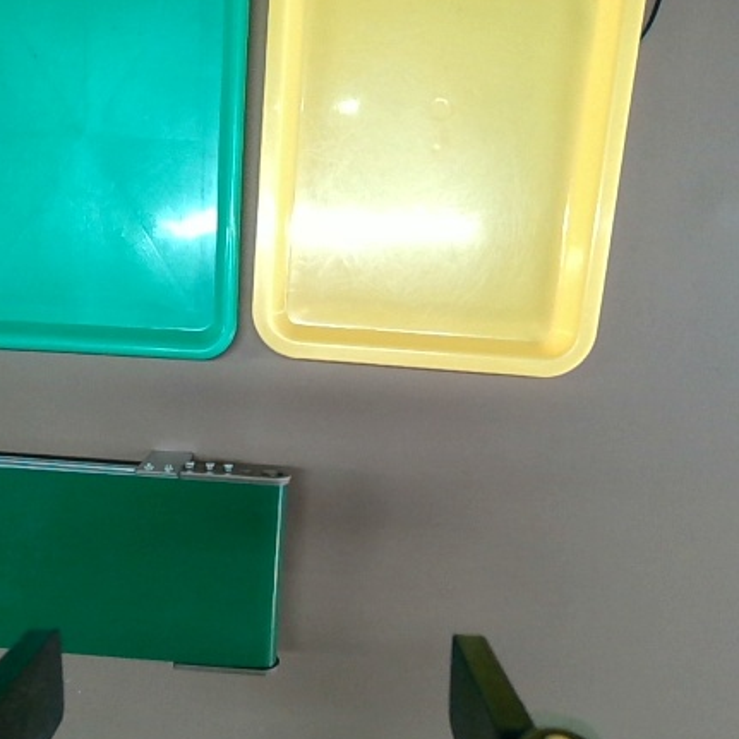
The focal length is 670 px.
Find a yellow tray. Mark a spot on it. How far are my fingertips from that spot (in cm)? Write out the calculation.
Where the fingertips would meet: pixel (262, 650), depth ≈ 16.4 cm
Yellow tray: pixel (444, 132), depth ≈ 50.8 cm
Forward = object depth - fingertip depth = 50.8 - 16.4 = 34.4 cm
Right of the fingertips ≈ 11.8 cm
Down from the fingertips ≈ -27.2 cm
Distance = sqrt(forward^2 + right^2 + down^2) = sqrt(34.4^2 + 11.8^2 + (-27.2)^2) = 45.4 cm
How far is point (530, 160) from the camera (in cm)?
51.0
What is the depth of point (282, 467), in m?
0.559
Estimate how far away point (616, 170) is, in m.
0.486
